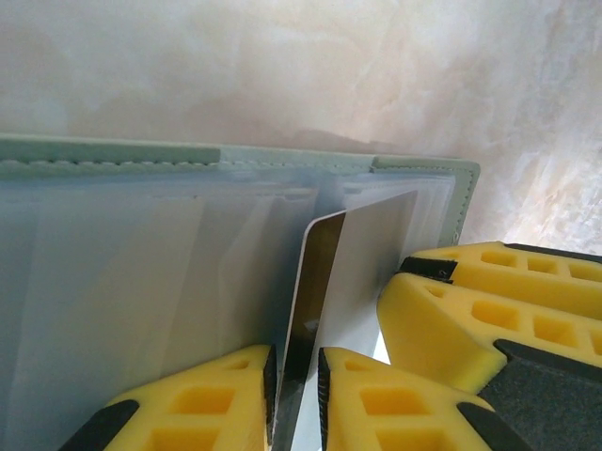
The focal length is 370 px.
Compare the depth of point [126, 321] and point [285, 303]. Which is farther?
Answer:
point [285, 303]
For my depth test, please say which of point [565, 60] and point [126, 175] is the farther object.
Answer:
point [565, 60]
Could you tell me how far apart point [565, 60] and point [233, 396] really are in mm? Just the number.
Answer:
179
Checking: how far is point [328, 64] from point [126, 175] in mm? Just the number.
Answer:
47
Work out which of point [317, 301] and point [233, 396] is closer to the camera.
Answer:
point [233, 396]
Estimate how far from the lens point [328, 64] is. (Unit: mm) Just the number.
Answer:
79
